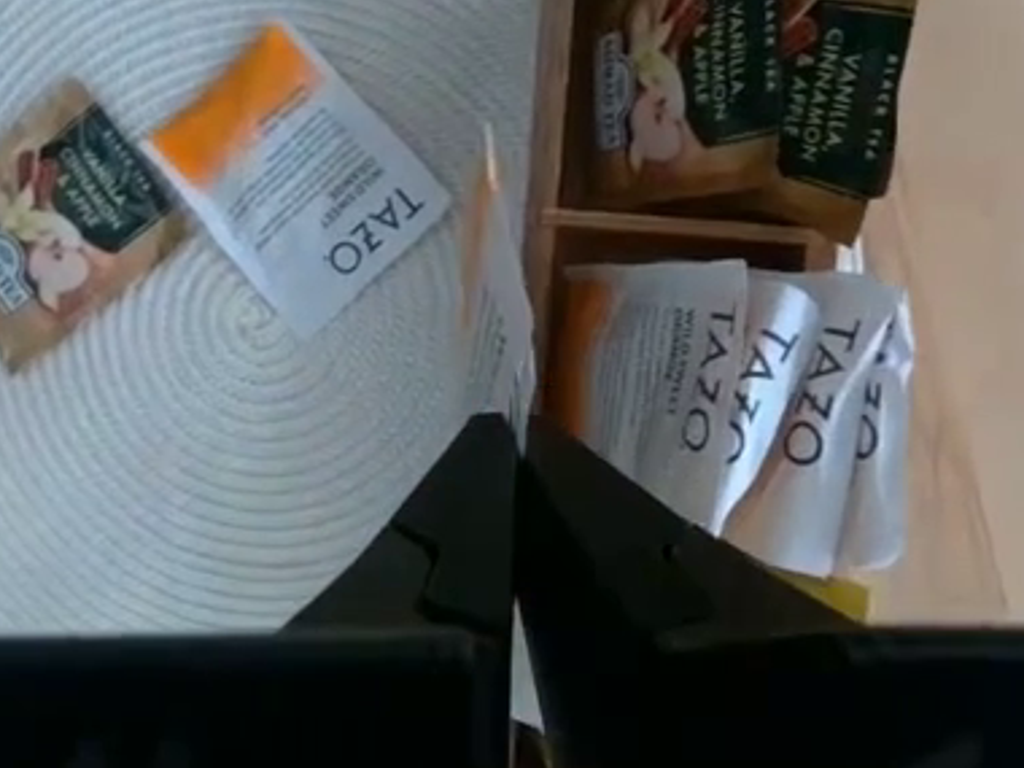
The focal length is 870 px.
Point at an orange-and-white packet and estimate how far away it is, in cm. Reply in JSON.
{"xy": [311, 192], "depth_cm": 27.6}
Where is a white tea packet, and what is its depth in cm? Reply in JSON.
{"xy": [780, 305], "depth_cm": 19.5}
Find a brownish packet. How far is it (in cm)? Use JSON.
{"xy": [49, 227], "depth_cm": 28.3}
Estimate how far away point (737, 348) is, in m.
0.193
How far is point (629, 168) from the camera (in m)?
0.238
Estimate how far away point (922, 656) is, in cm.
3.4
